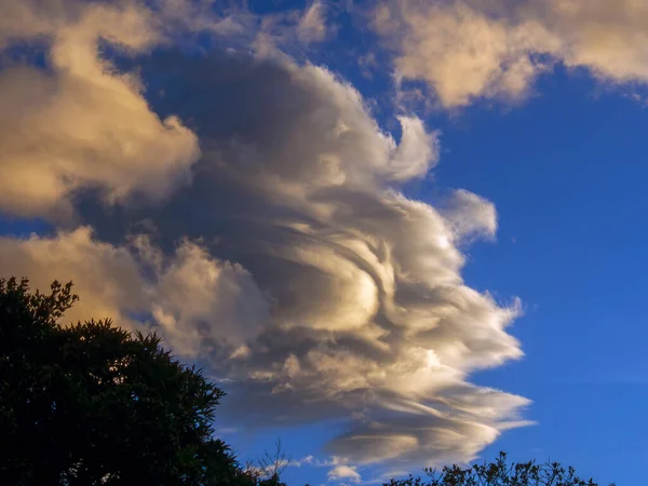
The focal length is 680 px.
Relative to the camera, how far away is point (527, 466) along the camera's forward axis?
4609cm

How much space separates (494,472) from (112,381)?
87.7ft

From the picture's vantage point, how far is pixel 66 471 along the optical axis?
105ft

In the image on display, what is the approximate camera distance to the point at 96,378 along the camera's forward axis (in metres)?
33.5

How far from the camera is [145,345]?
3531 cm

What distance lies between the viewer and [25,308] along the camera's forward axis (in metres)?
33.8

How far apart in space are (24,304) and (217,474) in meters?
12.8

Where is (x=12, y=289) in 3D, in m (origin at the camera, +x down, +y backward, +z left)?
(2.31, -33.59, 15.33)

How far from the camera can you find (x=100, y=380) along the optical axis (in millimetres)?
33594

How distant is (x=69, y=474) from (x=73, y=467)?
1.23 ft

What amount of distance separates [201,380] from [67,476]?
25.2ft

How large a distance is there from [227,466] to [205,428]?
2.18m

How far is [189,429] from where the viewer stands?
33750mm

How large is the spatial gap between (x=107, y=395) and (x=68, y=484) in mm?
4659

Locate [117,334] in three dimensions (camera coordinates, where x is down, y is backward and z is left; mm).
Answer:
(4681, -35031, 10608)

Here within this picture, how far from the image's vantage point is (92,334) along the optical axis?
34.9 m

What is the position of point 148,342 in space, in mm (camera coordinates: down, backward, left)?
(5193, -35500, 9122)

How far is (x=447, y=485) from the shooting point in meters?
47.0
